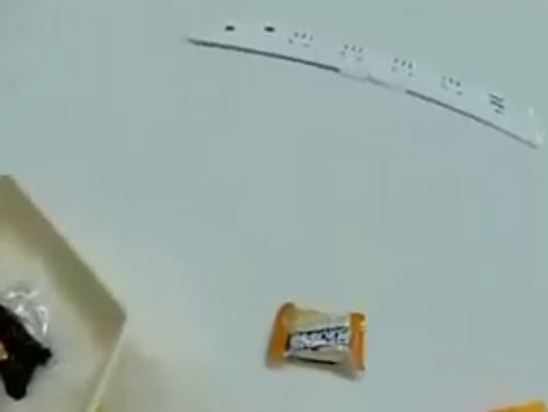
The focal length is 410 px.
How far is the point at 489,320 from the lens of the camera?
179mm

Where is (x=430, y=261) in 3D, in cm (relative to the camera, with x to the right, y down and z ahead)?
(8.0, 2.5, 19.8)

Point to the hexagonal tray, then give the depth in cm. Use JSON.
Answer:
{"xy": [85, 273], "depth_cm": 14.8}

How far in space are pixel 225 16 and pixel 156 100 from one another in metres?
0.145

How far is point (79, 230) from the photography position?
0.646ft

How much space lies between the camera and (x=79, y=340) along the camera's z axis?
0.151 metres

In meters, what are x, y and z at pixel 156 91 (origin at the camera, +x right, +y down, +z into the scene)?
(-0.079, -0.083, 0.278)

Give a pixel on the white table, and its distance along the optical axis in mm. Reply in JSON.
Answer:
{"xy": [307, 190], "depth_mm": 221}

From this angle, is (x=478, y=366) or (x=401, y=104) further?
(x=401, y=104)

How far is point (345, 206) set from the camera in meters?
0.216

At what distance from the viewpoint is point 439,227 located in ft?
0.695

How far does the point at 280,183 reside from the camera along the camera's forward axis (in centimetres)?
22.4

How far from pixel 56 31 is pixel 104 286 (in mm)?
344

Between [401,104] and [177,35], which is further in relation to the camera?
[177,35]

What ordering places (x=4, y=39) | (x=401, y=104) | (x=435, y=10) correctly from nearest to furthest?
(x=401, y=104) → (x=4, y=39) → (x=435, y=10)

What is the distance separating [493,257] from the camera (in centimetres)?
20.2

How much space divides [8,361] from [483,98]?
0.359 metres

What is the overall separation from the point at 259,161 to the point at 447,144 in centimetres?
12.8

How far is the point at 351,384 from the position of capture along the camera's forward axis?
0.156m
